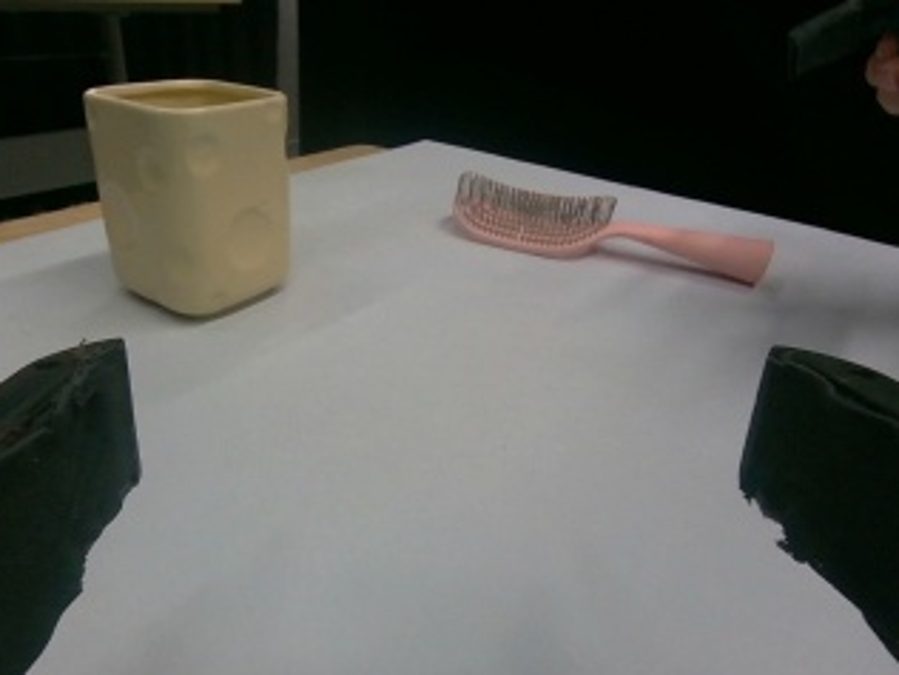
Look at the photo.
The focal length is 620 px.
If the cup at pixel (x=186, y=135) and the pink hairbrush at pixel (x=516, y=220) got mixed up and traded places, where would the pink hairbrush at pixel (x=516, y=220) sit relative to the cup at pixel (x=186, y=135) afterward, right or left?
Left
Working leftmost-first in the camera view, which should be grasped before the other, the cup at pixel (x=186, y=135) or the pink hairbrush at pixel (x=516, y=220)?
The cup
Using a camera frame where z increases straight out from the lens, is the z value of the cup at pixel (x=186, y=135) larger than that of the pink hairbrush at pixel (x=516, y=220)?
No
